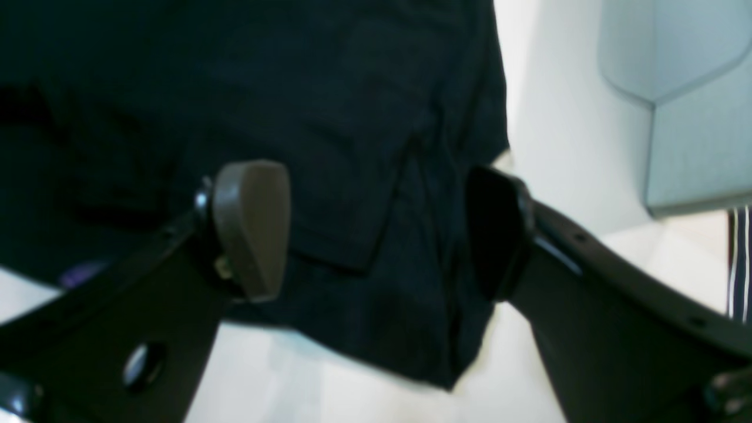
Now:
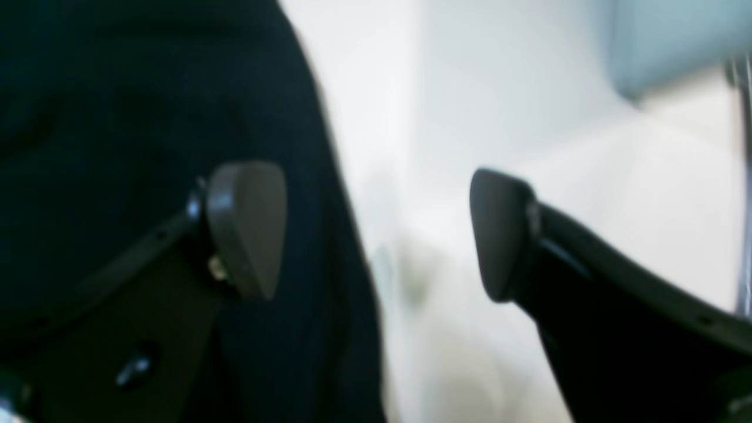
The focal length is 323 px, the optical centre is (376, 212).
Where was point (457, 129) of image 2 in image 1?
hidden
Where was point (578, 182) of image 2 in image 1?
hidden
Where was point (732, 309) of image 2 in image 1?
hidden
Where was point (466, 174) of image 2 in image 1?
hidden
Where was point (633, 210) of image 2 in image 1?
hidden
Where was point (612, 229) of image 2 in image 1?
hidden
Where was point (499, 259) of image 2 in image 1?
on the gripper
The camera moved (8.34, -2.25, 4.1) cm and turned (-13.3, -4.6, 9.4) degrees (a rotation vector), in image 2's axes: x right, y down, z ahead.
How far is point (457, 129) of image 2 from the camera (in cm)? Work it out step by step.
Match in image 1: hidden, so can't triangulate
Estimated depth ≈ 18.9 cm
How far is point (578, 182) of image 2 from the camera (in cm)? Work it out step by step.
Match in image 1: hidden, so can't triangulate
Estimated depth ≈ 20.1 cm
